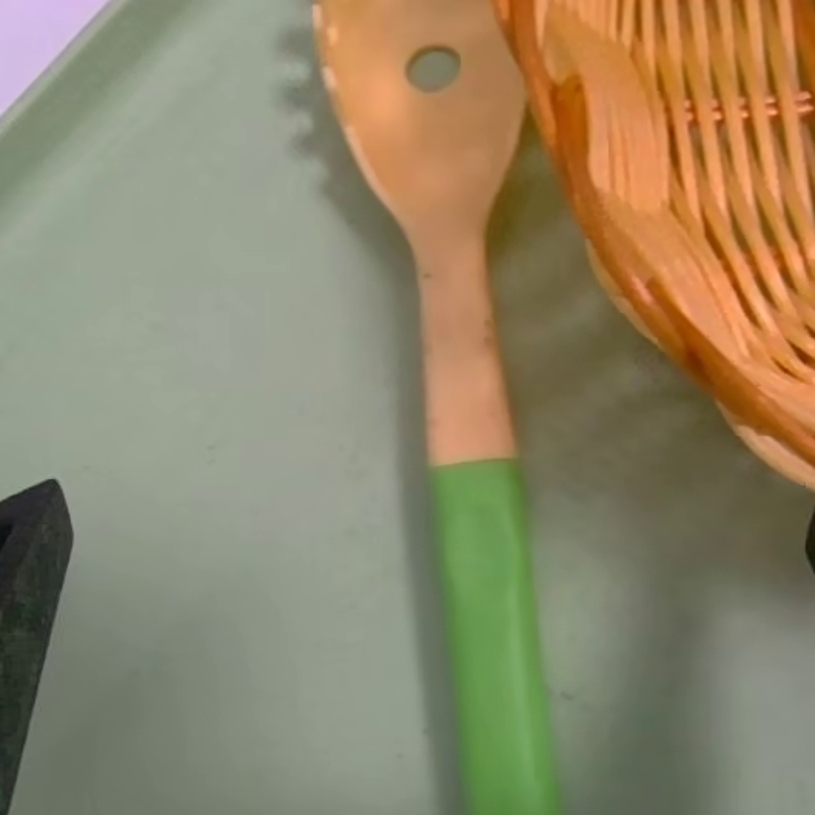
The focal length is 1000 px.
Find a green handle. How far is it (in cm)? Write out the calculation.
Location: (501, 700)
Opposite edges: (457, 723), (550, 714)
Span in pixels = √((550 − 457)² + (723 − 714)²) = 93 px
Actual span ≈ 1.4 cm
Depth = focal length × actual span / span in pixels = 1000 × 1.4 / 93 = 15.1 cm
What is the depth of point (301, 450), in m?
0.172
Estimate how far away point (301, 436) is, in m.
0.173
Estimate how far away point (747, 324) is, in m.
0.135
